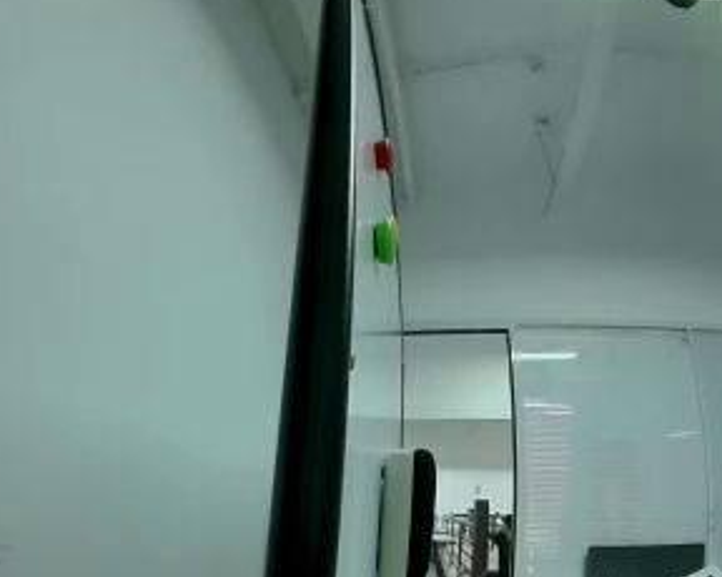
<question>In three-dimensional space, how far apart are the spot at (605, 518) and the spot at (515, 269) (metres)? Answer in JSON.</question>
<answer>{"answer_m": 1.63}</answer>
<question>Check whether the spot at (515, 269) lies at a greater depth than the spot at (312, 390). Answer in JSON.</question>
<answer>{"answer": true}</answer>
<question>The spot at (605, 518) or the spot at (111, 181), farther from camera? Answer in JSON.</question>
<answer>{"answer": "spot at (605, 518)"}</answer>
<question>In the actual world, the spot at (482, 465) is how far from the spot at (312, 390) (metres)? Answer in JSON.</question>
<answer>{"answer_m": 2.58}</answer>
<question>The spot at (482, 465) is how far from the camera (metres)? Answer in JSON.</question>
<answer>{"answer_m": 2.28}</answer>
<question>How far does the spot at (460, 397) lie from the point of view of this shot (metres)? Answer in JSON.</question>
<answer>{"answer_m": 2.35}</answer>
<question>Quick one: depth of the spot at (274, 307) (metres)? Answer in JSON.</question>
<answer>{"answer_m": 1.48}</answer>
